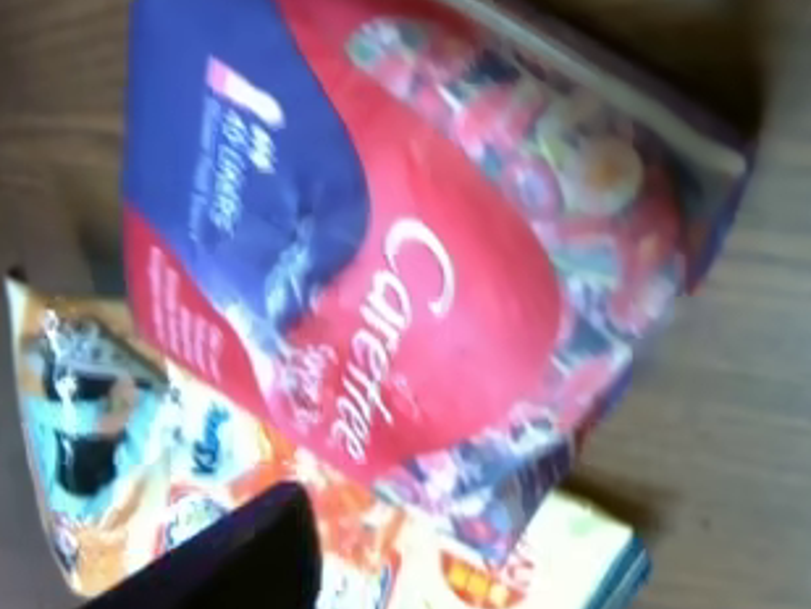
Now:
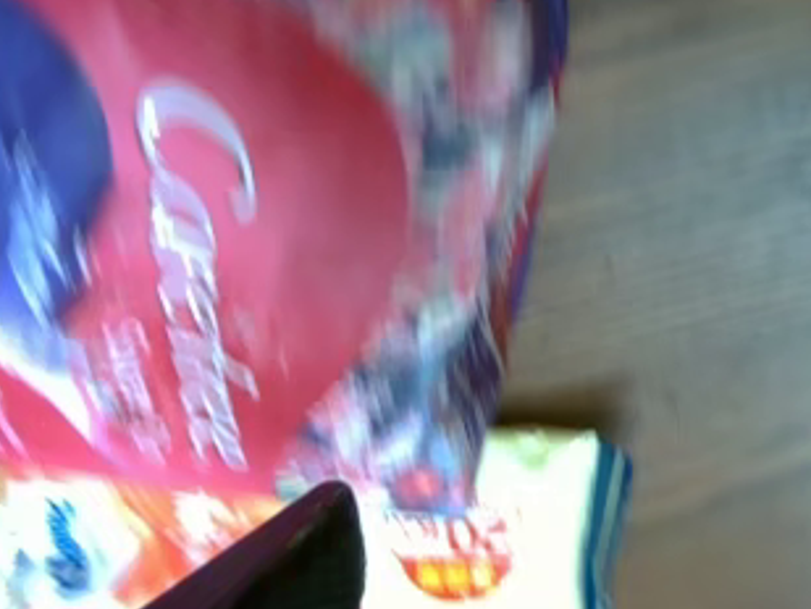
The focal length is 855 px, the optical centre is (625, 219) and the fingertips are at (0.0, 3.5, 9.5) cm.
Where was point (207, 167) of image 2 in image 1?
[421, 280]
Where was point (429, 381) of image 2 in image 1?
[510, 474]
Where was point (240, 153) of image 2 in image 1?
[447, 281]
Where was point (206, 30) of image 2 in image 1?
[459, 200]
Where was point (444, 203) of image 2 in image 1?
[576, 366]
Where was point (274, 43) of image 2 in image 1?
[502, 227]
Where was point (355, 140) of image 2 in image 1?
[530, 308]
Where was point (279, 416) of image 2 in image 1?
[398, 446]
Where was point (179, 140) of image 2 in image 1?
[411, 256]
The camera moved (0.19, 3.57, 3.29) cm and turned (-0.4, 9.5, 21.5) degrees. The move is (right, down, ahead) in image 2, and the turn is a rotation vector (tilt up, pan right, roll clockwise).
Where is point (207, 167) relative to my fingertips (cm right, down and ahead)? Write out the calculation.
Same point in image 1: (421, 280)
Lens distortion: small
Corrected for the turn = (421, 280) rotated by (0.4, -9.5, -21.5) degrees = (306, 379)
Shift in y = 379 - 167 = 212 px
Pixels from centre = 379 - 219 = 160 px
Depth = (focal length * move down - pixels from centre * move ahead) / shift = (855 * 3.57 - 160 * 3.29) / 212 = (3052.35 - 526.4) / 212 = 2525.95 / 212 = 11.9 cm
Right of the camera = (x - centre x) * depth / focal length = (207 - 625) * 11.9 / 855 = -5.8 cm
Down from the camera = (y - centre y) * depth / focal length = (167 - 219) * 11.9 / 855 = -0.7 cm
From the fingertips = (right, down, depth) - fingertips = (-5.8, -0.7, 11.9) - (0.0, 3.5, 9.5) = (-5.8, -4.2, 2.4) cm
Between the fingers? no
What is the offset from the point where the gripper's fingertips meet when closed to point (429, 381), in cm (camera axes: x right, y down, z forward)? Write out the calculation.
Same point in image 1: (510, 474)
Lens distortion: small
Corrected for the turn = (510, 474) rotated by (0.4, -9.5, -21.5) degrees = (470, 526)
Shift in y = 526 - 381 = 145 px
Pixels from centre = 526 - 219 = 307 px
Depth = (focal length * move down - pixels from centre * move ahead) / shift = (855 * 3.57 - 307 * 3.29) / 145 = (3052.35 - 1010.03) / 145 = 2042.32 / 145 = 14.1 cm
Right of the camera = (x - centre x) * depth / focal length = (429 - 625) * 14.1 / 855 = -3.2 cm
Down from the camera = (y - centre y) * depth / focal length = (381 - 219) * 14.1 / 855 = 2.7 cm
From the fingertips = (right, down, depth) - fingertips = (-3.2, 2.7, 14.1) - (0.0, 3.5, 9.5) = (-3.2, -0.8, 4.6) cm
Between the fingers? no
